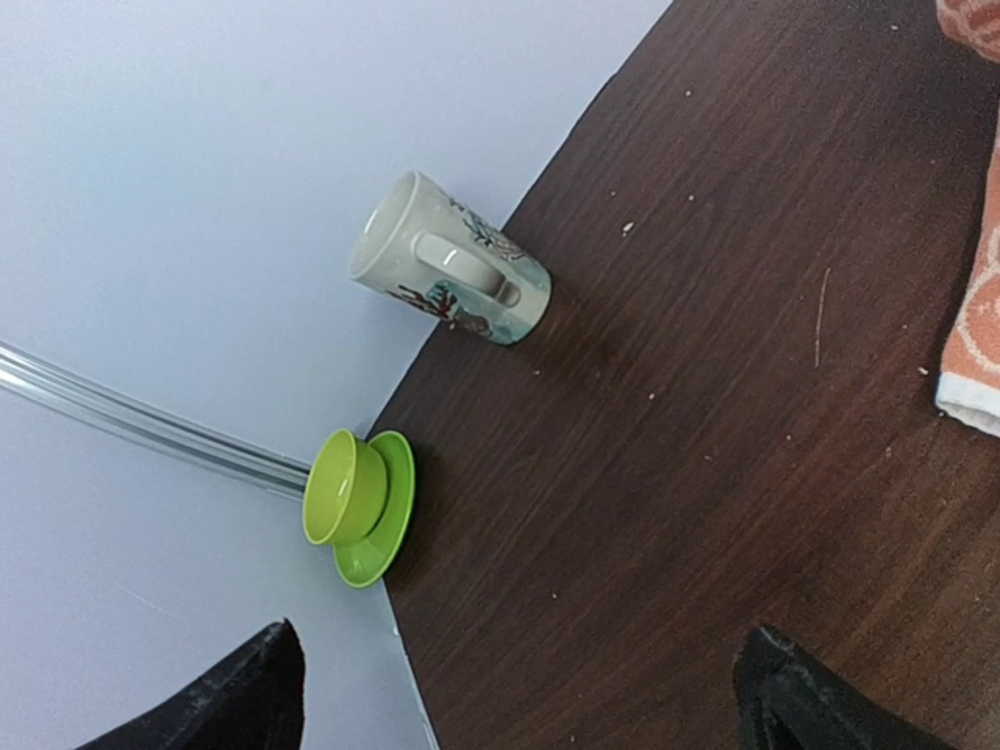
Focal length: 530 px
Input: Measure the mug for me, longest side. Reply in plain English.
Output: About 155 millimeters, I think.
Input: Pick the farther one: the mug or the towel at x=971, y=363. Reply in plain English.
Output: The mug is further away.
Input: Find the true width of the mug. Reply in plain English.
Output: Close to 77 millimeters.
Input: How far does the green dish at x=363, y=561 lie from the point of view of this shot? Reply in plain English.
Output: I'd estimate 451 millimeters.
